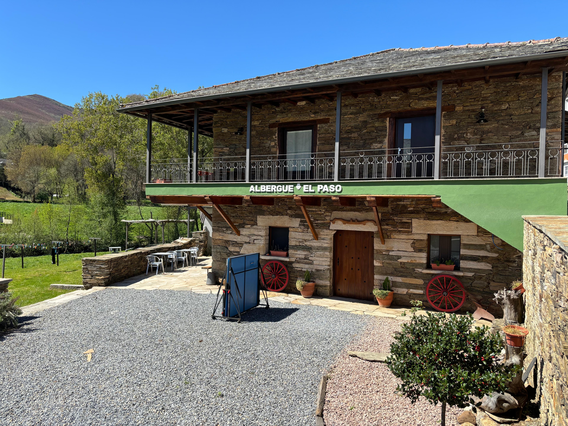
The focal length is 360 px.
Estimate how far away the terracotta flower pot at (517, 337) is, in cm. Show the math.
Endpoints: (503, 331), (528, 331)
Real size ≈ 31.2 cm
Apparent size = 528 - 503 = 25 px
Distance from the camera = focal length * real size / apparent size = 360 * 31.2 / 25 = 449.3 cm
